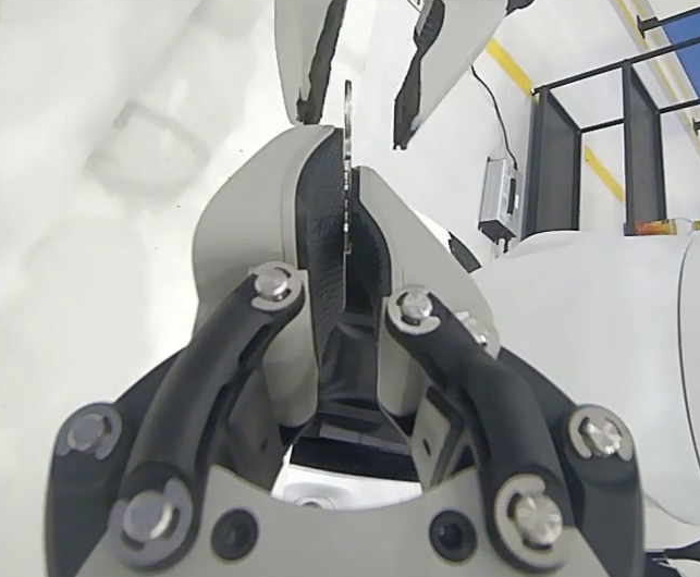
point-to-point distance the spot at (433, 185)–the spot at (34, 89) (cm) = 144.9
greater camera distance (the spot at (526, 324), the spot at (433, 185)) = spot at (433, 185)
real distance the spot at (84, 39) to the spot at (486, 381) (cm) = 24.2
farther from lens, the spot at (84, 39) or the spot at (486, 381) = spot at (84, 39)
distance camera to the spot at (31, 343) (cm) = 21.9
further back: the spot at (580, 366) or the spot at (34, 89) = spot at (580, 366)
